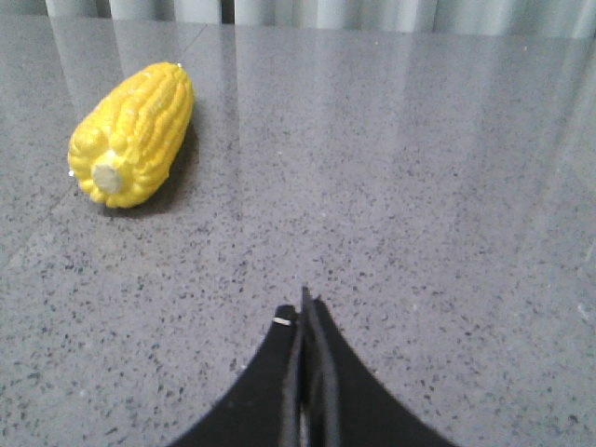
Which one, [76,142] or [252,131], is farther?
[252,131]

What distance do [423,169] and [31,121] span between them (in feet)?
0.948

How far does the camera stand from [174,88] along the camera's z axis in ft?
0.985

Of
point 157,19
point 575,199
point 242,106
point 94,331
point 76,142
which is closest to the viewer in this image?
point 94,331

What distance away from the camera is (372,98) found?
421mm

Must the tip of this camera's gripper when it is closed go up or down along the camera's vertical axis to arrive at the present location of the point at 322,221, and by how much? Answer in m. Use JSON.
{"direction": "up", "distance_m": 0.027}

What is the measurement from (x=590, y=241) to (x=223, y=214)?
0.645 feet

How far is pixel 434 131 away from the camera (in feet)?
1.180

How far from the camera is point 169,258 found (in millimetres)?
220

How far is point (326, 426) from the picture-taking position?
0.065m

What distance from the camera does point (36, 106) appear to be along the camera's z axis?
1.220 ft

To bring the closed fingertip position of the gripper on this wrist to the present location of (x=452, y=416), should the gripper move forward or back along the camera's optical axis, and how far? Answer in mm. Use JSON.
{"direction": "forward", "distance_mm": 39}

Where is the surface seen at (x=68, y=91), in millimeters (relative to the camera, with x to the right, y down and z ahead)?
(-197, -105, 403)

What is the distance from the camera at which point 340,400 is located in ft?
0.236

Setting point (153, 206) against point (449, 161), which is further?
point (449, 161)

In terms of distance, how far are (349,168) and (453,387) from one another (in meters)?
0.169

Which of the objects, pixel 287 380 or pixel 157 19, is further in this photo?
pixel 157 19

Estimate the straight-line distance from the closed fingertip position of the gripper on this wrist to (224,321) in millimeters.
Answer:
79

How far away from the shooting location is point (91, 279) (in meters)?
0.206

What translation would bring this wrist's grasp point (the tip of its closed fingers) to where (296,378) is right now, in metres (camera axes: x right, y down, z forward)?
(-0.003, -0.003, -0.036)

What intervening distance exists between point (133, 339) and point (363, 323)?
0.300 feet

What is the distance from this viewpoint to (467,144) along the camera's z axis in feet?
1.121

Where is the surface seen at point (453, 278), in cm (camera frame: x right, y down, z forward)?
(7.4, 3.1, 21.5)

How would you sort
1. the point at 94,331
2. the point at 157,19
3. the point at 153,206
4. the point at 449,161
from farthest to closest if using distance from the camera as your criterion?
the point at 157,19, the point at 449,161, the point at 153,206, the point at 94,331

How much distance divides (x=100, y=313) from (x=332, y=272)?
102 millimetres

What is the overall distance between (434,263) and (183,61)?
0.377 m

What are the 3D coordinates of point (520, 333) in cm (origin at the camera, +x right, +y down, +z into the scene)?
(9.2, 4.9, 18.8)
